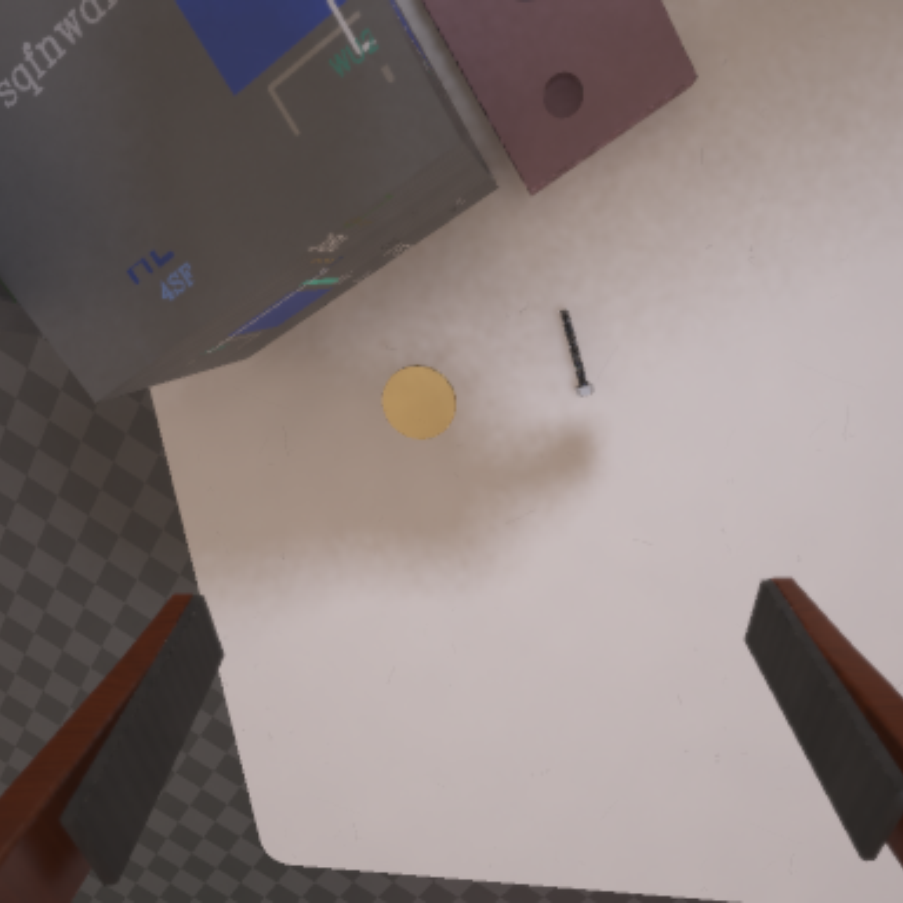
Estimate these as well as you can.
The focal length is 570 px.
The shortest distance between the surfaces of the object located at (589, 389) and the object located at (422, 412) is 0.036 m.
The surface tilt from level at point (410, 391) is 0 degrees.
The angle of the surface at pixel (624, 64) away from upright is 90 degrees.
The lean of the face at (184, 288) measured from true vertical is 90 degrees.
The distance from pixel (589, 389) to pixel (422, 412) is 0.052 m.
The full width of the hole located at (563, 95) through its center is 0.010 m.
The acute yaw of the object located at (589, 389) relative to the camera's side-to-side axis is 71 degrees.
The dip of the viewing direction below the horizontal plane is 69 degrees.
